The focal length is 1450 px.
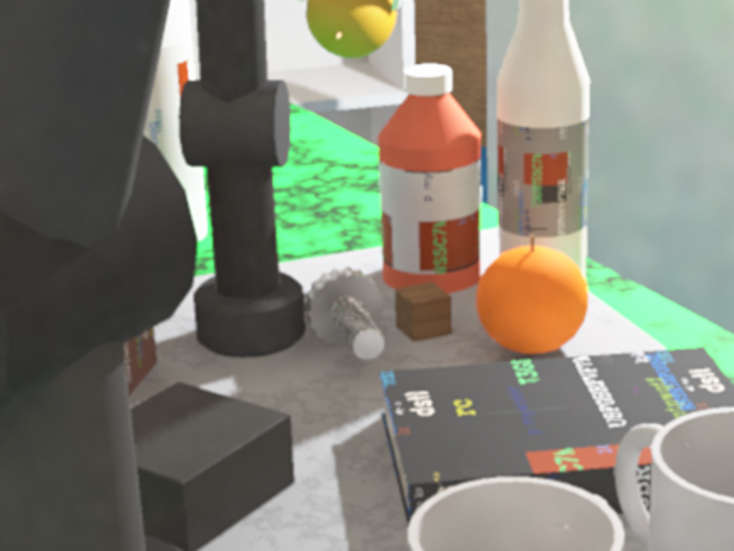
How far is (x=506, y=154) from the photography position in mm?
944

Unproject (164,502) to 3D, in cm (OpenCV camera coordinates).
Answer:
(-9.4, 10.6, 68.0)

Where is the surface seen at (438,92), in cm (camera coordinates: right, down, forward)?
(4.7, -11.9, 94.1)

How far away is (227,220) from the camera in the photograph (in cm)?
86.9

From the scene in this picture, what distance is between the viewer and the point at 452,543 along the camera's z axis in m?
0.537

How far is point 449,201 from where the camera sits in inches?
37.36

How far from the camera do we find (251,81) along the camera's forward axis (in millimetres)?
842

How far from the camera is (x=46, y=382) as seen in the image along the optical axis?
1.699 ft

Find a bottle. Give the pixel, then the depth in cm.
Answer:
[430, 188], 94.4 cm

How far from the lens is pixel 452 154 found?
3.079 feet

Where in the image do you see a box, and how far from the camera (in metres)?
(207, 462), 0.685 metres

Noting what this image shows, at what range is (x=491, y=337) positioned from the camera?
87.3 cm
